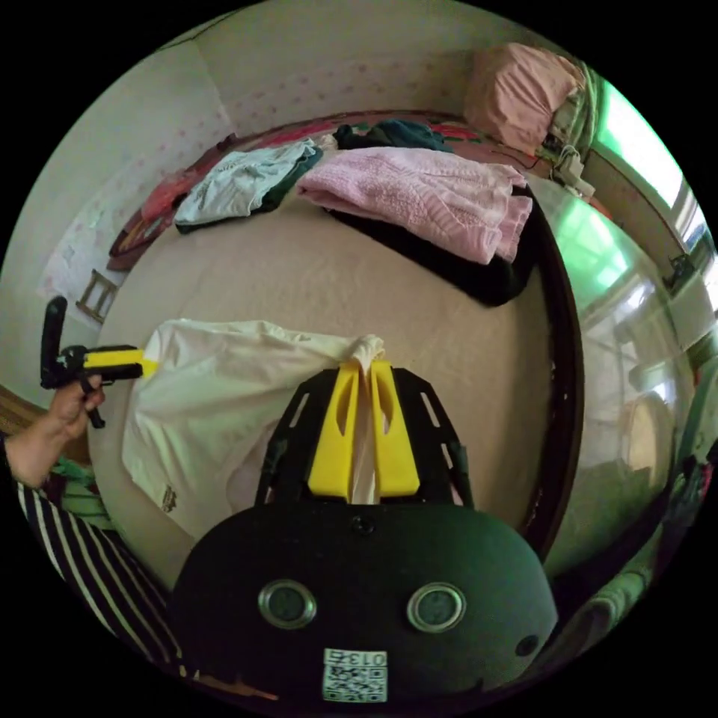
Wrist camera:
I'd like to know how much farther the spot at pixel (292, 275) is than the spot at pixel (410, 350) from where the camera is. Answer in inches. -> 2.0 inches farther.
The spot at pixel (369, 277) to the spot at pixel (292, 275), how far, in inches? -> About 3.9 inches apart.
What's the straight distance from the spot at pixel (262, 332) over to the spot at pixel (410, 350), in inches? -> About 6.2 inches.
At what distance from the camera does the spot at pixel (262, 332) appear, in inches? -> The depth is 8.5 inches.
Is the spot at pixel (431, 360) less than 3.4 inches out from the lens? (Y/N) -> N.
